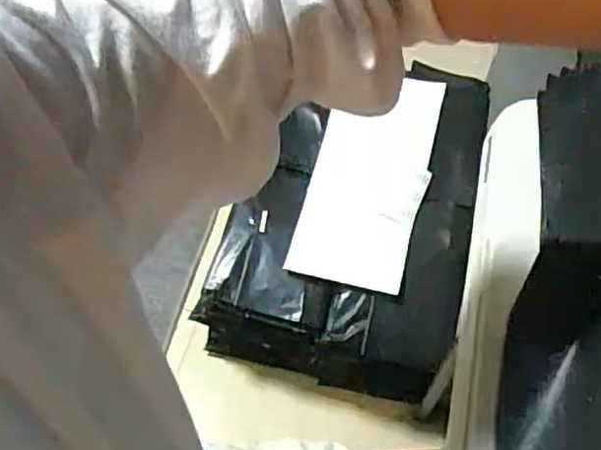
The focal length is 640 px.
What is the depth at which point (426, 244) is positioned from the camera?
3.357 feet

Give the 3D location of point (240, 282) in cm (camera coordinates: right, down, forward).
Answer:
(-9.6, 9.3, 102.5)

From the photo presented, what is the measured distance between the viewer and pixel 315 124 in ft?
3.745

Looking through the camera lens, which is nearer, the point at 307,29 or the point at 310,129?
the point at 307,29

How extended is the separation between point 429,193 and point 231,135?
2.663 ft

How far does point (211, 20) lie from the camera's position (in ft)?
0.826

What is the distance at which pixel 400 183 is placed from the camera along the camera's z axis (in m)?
1.041

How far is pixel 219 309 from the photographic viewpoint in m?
1.034

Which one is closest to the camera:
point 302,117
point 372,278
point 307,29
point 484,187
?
point 307,29

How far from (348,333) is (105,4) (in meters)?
0.802

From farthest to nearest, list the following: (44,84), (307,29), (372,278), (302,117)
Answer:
(302,117), (372,278), (307,29), (44,84)

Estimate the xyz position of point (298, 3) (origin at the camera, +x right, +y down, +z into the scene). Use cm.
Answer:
(-0.1, -9.0, 25.7)

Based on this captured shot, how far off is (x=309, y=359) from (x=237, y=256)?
21.9 cm

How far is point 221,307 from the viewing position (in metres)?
1.029

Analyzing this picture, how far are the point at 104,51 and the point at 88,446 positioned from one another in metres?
0.167

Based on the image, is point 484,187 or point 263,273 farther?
point 263,273

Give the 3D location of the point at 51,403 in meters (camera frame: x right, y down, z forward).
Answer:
(-0.102, 0.073, 0.261)

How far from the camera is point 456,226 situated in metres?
1.038

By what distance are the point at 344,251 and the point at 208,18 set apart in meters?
0.776

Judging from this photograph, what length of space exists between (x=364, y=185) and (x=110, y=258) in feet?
2.554

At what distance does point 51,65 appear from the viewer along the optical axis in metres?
0.232

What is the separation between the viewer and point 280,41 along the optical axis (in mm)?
266

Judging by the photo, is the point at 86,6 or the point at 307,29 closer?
the point at 86,6
